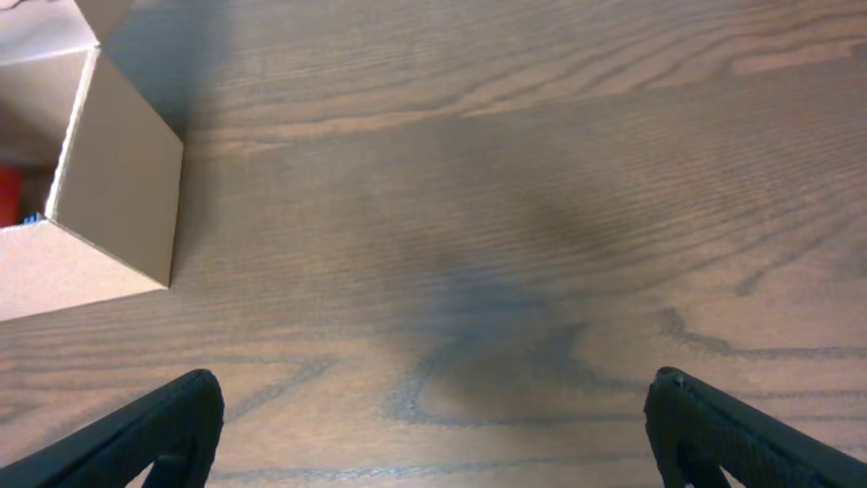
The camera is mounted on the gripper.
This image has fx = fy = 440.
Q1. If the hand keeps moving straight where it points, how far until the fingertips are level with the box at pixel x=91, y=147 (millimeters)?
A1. Approximately 182 millimeters.

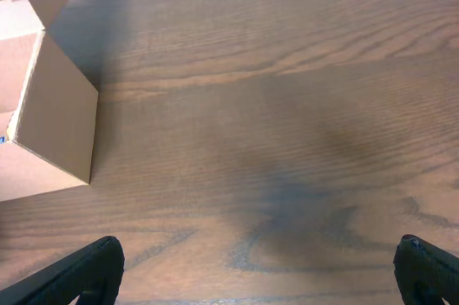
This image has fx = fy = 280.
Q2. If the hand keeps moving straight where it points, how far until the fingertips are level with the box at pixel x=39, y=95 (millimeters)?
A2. Approximately 181 millimeters.

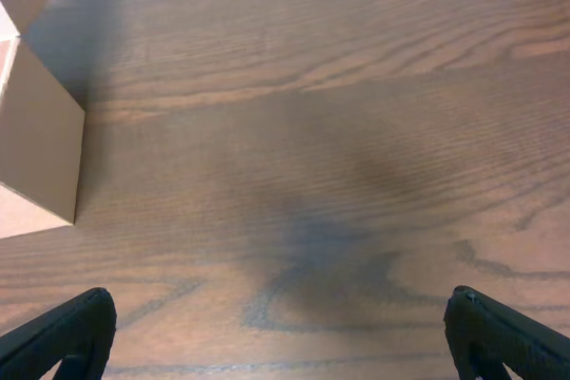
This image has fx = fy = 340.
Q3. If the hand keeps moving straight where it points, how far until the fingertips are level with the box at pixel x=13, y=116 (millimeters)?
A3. Approximately 181 millimeters.

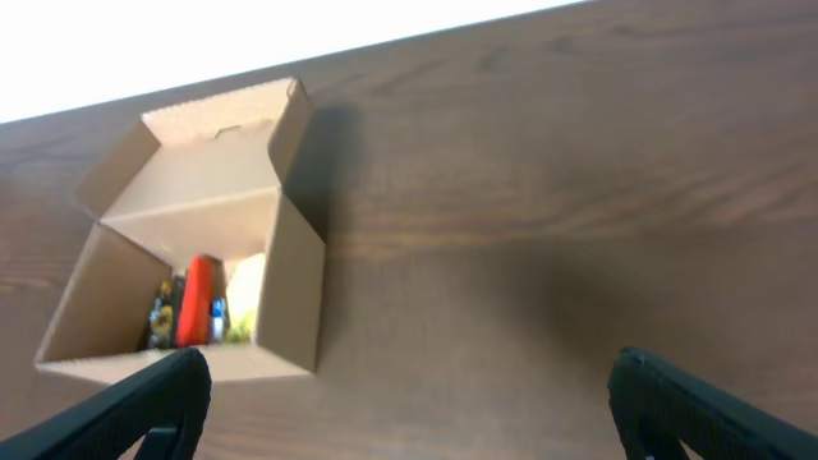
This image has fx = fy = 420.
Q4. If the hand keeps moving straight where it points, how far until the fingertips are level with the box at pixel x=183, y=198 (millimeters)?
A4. Approximately 281 millimeters.

